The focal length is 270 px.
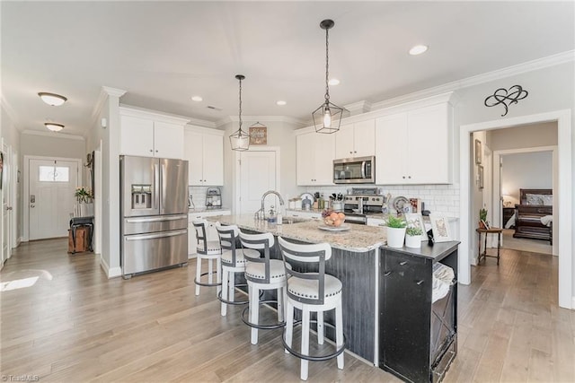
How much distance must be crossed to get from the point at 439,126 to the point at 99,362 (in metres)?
4.45

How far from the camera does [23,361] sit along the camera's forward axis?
2.04 metres

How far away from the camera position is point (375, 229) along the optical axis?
2.58 metres

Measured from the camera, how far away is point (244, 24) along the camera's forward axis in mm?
2326

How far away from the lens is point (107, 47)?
8.88 ft

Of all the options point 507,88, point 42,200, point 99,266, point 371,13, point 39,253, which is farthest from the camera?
point 42,200

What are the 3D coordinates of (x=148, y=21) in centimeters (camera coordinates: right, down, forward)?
(-120, -147, 230)

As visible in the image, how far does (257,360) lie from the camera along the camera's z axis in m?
2.04

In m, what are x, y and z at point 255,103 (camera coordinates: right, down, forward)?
(-0.54, -1.49, 4.52)

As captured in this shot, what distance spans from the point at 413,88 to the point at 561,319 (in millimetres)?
3166

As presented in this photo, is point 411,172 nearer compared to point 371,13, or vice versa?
point 371,13

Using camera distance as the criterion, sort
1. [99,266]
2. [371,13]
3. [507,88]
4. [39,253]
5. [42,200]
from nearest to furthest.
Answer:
[371,13] < [507,88] < [99,266] < [39,253] < [42,200]

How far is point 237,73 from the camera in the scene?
3322 mm

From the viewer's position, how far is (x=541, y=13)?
2.20 metres

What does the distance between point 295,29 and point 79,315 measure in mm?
3562

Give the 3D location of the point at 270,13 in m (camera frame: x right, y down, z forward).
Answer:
(-0.14, -1.46, 2.18)

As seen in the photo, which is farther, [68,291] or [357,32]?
[68,291]

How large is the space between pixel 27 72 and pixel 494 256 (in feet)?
25.6

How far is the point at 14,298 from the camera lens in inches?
124

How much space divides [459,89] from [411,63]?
1.12 metres

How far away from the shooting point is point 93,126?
17.9 ft

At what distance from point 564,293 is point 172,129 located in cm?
565

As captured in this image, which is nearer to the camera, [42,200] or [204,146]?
[204,146]
